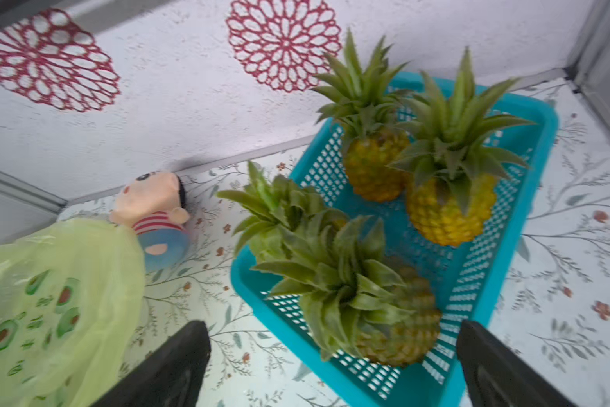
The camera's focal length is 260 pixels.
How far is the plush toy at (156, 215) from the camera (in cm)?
43.8
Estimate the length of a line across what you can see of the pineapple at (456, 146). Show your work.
Actual size ≈ 16.5 cm
Opposite edges: (409, 218), (498, 83)
Size in pixels = √((498 - 409)² + (218 - 83)²) = 162 px
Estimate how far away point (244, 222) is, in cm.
25.2
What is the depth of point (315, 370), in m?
0.245
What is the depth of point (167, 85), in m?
0.453
